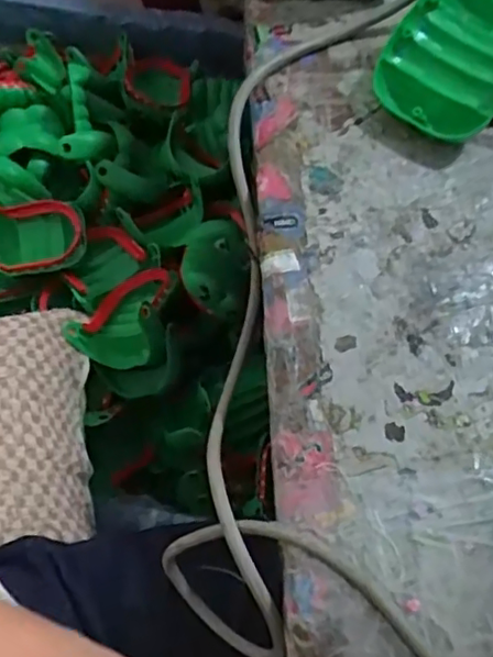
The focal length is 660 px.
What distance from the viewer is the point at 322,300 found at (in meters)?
0.361

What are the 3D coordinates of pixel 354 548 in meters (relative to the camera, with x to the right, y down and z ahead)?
(0.051, 0.105, 0.306)

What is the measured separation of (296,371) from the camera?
1.141 feet

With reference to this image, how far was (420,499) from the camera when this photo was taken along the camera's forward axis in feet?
1.037

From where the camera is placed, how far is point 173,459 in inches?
25.80

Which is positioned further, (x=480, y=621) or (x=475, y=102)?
(x=475, y=102)

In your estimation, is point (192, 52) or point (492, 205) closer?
point (492, 205)

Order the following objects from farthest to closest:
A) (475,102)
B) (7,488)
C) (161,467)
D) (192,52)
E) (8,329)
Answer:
1. (192,52)
2. (161,467)
3. (8,329)
4. (7,488)
5. (475,102)

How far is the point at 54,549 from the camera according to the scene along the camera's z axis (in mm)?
461

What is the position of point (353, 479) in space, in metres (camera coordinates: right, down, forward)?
(0.053, 0.075, 0.321)

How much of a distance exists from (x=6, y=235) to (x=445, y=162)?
45.0cm

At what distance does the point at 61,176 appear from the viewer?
2.299 feet

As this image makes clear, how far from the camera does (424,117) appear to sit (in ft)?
1.266

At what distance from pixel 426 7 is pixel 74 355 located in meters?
0.378

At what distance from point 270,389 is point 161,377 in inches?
10.85

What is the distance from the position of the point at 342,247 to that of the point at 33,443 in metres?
0.293

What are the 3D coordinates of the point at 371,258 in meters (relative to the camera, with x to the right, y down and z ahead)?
(0.069, -0.038, 0.370)

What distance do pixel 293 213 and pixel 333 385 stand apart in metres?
0.105

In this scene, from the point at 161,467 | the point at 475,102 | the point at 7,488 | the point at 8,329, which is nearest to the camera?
the point at 475,102

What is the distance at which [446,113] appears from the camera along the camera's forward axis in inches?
15.08

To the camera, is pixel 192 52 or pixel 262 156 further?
pixel 192 52

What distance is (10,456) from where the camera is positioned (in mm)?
498

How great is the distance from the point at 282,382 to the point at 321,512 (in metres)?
0.071
